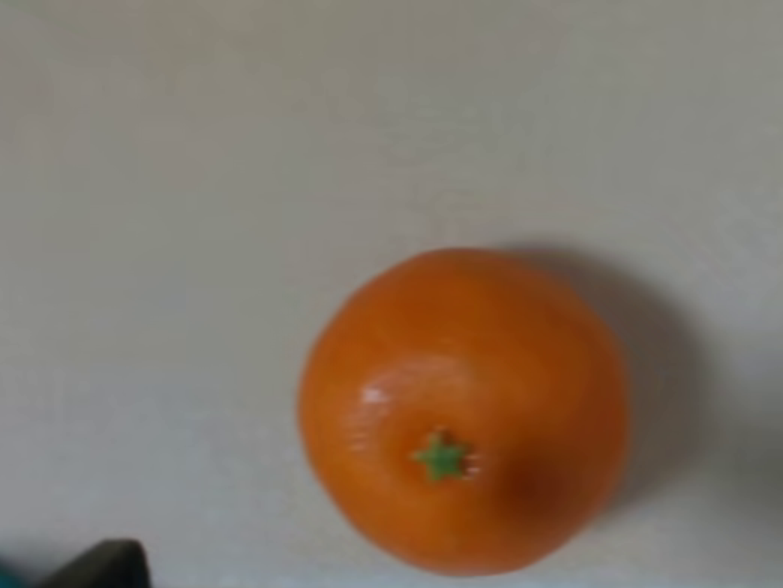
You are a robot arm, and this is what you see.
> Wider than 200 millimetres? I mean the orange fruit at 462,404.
Nope.
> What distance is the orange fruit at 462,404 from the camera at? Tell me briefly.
The camera is separated from the orange fruit at 462,404 by 18.4 centimetres.
